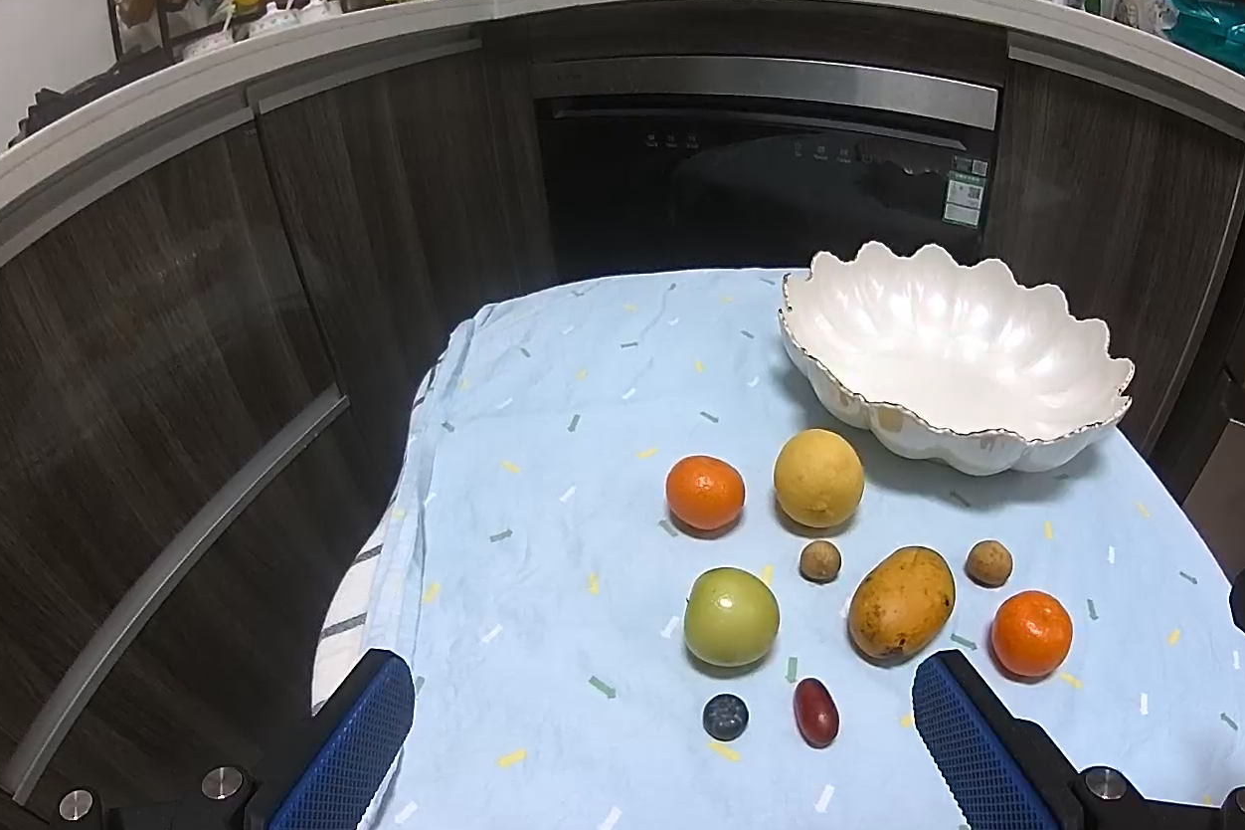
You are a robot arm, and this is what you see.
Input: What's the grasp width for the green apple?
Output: Approx. 1.7 inches.
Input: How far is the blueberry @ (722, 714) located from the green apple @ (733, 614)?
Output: Approx. 1.8 inches.
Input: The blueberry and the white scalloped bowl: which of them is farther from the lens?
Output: The white scalloped bowl.
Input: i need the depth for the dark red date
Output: Approx. 10.2 inches.
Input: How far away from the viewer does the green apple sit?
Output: Approx. 10.7 inches.
